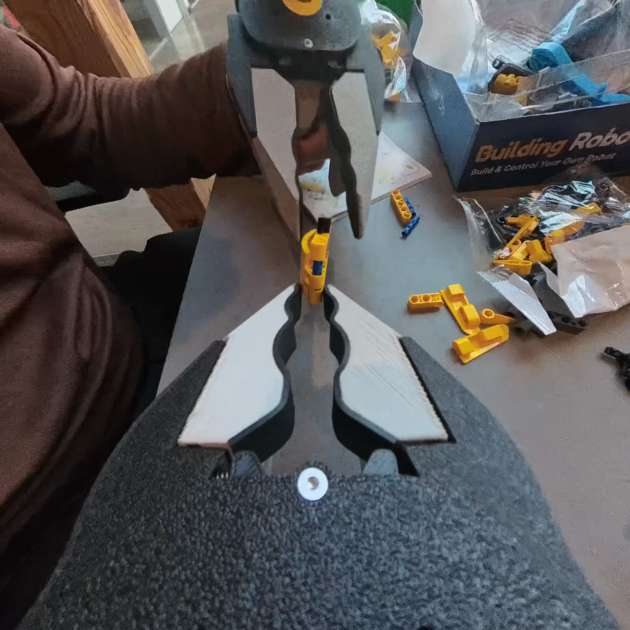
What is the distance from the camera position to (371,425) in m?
0.07

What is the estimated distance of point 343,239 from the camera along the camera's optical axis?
235 mm

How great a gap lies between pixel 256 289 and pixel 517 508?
7.83 inches

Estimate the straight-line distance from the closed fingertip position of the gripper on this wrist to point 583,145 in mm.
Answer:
245

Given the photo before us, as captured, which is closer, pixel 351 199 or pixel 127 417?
pixel 351 199

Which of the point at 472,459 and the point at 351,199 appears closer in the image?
the point at 472,459

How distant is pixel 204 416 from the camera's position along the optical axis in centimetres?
6.8

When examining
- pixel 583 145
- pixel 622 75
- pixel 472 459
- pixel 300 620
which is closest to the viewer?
pixel 300 620

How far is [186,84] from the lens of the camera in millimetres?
246

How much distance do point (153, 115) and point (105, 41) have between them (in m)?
0.66

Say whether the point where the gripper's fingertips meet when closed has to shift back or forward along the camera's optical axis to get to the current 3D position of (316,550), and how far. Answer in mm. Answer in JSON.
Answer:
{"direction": "back", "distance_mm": 110}

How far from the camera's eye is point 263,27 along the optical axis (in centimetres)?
15.2

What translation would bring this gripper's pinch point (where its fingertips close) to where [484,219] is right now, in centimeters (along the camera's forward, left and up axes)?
(5.4, -13.3, 6.1)

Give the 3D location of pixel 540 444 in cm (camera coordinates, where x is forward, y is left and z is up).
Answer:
(14.1, -12.1, -6.9)

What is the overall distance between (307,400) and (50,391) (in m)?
0.20

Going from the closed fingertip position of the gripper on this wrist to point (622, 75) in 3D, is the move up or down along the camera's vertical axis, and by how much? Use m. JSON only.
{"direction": "up", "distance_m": 0.144}

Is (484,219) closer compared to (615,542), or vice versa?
(615,542)

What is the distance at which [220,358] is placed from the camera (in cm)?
8.7

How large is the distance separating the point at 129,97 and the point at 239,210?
0.15m

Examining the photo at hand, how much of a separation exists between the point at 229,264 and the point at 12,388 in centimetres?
17.5

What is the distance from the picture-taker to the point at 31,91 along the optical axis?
237mm

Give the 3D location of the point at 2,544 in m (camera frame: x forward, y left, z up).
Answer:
(0.190, 0.225, -0.165)

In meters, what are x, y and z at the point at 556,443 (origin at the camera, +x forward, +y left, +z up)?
(0.141, -0.129, -0.068)

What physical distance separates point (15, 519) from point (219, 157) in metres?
0.35

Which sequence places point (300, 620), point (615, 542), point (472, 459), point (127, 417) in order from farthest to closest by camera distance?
point (127, 417), point (615, 542), point (472, 459), point (300, 620)

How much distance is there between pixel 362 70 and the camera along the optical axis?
168 millimetres

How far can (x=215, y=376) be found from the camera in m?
0.08
